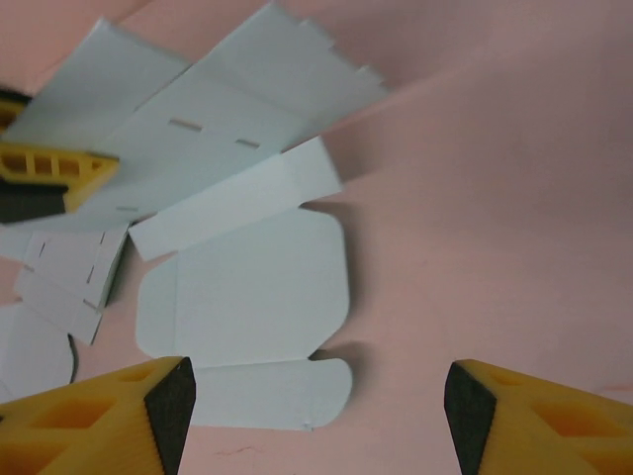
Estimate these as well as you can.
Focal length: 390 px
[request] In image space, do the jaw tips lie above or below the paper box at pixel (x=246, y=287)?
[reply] Below.
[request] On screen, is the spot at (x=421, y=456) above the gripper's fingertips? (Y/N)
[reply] N.
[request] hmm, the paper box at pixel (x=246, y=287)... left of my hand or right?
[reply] Left.
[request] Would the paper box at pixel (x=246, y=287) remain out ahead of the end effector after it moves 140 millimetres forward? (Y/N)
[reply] Y.
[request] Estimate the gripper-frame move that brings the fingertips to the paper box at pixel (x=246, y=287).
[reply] Left: 54 millimetres, down: 93 millimetres and forward: 175 millimetres.
